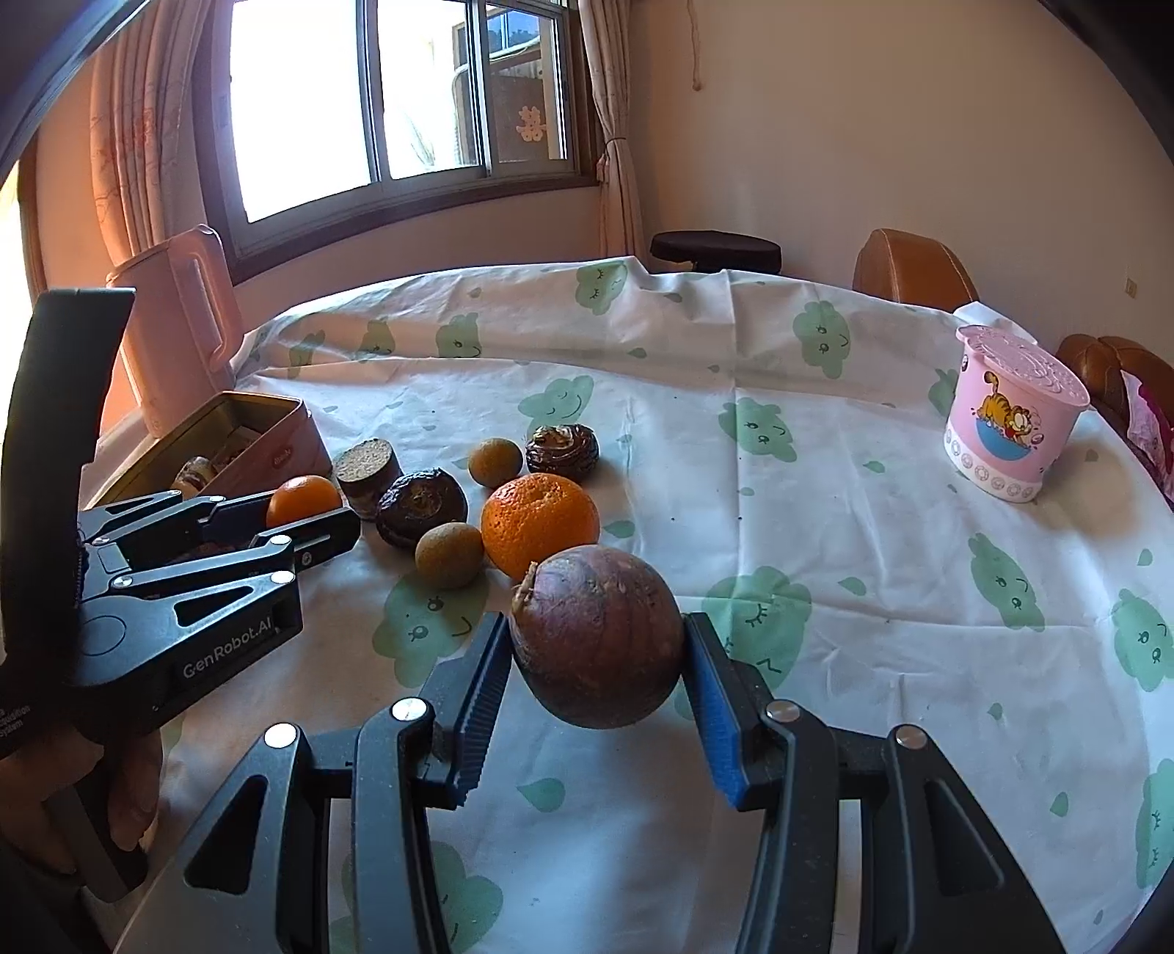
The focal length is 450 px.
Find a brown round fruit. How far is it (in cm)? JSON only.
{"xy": [596, 630], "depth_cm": 9.7}
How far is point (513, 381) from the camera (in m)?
0.305
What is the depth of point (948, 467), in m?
0.220
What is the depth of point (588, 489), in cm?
21.9
